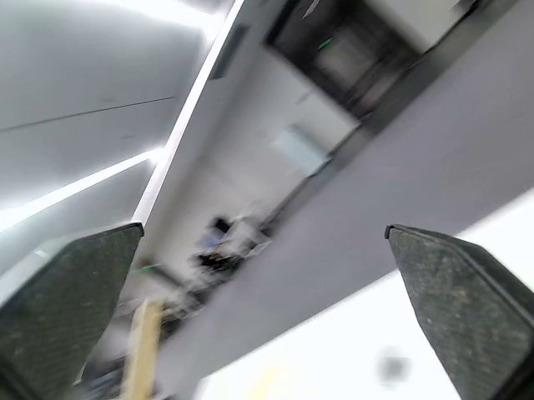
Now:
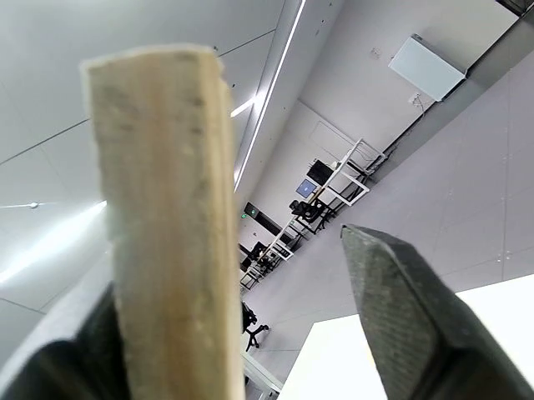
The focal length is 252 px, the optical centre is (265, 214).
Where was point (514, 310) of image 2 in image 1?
[328, 332]
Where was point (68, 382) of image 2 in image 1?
on the gripper
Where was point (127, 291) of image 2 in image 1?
out of view
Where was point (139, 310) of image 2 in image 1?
out of view
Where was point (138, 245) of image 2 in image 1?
out of view
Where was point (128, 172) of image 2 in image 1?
out of view
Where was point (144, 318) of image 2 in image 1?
out of view
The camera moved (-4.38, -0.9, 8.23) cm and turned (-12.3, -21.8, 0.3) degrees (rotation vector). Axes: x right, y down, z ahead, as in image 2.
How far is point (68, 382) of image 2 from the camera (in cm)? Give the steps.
In image 1: it moves with the camera, so can't triangulate
Estimated depth ≈ 4.8 cm
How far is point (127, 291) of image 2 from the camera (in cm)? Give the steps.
In image 1: out of view, so can't triangulate
Estimated depth ≈ 5.4 cm
